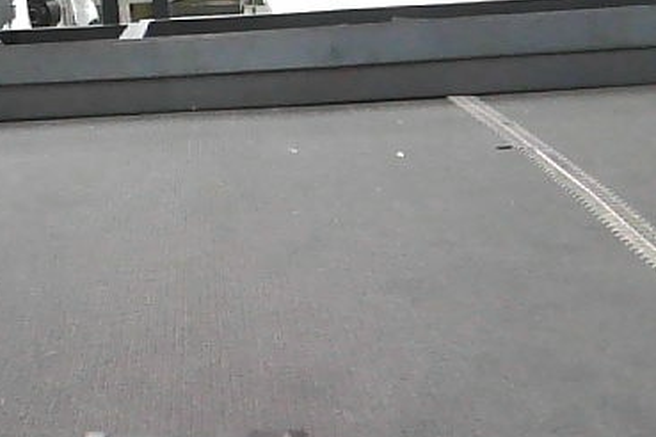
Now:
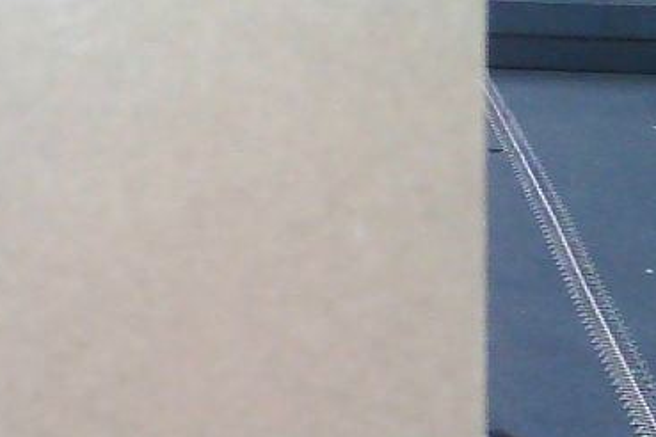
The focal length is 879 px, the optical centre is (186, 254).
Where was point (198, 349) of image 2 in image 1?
out of view
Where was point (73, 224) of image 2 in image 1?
out of view
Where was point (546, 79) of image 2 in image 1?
[542, 95]
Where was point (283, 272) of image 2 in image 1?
out of view
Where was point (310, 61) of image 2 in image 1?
out of view
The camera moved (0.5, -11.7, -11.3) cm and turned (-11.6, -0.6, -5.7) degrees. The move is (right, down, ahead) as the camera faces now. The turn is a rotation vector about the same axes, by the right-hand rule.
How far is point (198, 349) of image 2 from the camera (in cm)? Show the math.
In image 1: out of view, so can't triangulate
Estimated depth ≈ 8.8 cm
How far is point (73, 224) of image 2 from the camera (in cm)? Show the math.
In image 1: out of view, so can't triangulate
Estimated depth ≈ 8.9 cm
